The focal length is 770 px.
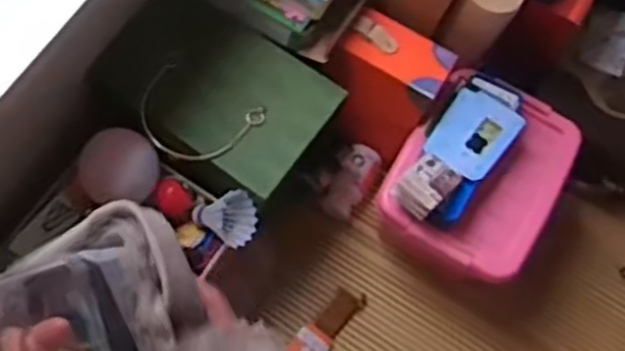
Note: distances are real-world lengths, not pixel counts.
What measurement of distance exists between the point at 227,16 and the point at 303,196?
299 mm

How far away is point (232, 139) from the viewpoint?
930 mm

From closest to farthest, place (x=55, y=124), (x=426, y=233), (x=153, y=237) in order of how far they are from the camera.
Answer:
(x=153, y=237) → (x=55, y=124) → (x=426, y=233)

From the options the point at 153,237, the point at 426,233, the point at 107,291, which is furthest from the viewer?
the point at 426,233

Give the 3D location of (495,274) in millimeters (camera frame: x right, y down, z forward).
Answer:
(217, 117, 999)

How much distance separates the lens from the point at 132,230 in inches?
16.09

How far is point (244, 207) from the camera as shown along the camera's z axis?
3.060 ft

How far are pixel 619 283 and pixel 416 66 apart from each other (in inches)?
17.57

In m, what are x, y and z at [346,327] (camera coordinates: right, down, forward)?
(0.042, 0.205, 1.101)

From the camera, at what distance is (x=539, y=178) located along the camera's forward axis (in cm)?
106.8

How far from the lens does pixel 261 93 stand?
95.6 cm

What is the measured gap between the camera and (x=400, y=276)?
114.3 cm

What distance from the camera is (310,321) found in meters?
1.094

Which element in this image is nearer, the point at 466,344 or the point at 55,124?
the point at 55,124

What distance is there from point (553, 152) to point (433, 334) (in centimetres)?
29.6

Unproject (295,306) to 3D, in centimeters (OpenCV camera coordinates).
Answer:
(-2.7, 17.8, 109.5)

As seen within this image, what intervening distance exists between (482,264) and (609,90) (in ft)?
1.147

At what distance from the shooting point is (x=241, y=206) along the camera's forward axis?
93.2cm

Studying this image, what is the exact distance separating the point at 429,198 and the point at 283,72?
235 mm

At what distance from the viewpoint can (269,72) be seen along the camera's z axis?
963mm

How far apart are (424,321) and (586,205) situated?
29.4 cm

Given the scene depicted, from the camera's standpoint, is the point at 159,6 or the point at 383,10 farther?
the point at 383,10

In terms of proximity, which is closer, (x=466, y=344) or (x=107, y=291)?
(x=107, y=291)
